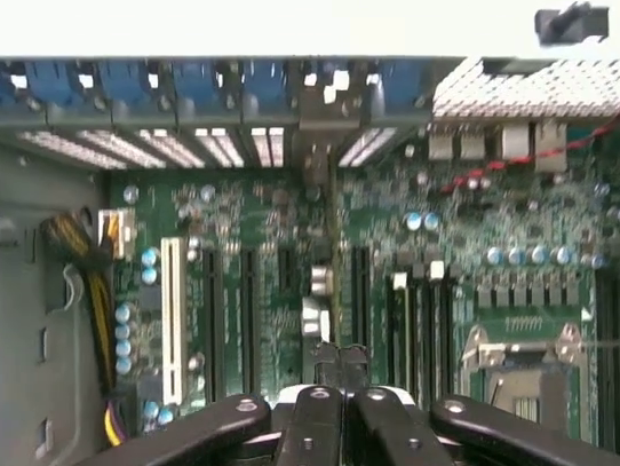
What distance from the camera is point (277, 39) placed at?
10.3cm

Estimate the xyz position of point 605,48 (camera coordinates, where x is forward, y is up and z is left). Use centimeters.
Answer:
(10.8, 4.5, -7.2)

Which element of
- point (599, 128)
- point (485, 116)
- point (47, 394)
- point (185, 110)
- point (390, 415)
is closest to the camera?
point (390, 415)

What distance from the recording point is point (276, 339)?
0.825 ft

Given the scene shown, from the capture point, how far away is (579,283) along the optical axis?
0.262 m

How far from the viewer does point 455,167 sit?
0.256m

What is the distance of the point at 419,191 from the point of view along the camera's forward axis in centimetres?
25.7

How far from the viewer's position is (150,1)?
0.331 ft

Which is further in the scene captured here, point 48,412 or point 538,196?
point 538,196

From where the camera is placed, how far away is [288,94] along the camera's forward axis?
14.3 cm

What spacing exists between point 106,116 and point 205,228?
114 mm

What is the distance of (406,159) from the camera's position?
10.06 inches

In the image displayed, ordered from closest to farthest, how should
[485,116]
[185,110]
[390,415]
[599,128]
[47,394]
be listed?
[390,415]
[185,110]
[47,394]
[485,116]
[599,128]

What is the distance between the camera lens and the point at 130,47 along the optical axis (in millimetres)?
101

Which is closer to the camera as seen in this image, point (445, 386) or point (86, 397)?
point (86, 397)

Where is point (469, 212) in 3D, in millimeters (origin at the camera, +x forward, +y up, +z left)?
(258, 12, -92)

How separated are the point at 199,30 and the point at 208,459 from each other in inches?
3.67

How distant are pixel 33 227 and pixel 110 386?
4.08 inches

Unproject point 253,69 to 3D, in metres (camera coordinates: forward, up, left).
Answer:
(0.128, 0.047, 0.016)

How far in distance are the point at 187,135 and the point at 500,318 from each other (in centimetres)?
20.0

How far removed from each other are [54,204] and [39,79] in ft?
0.281

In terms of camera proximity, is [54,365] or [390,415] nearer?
[390,415]

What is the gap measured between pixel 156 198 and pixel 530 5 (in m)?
0.202
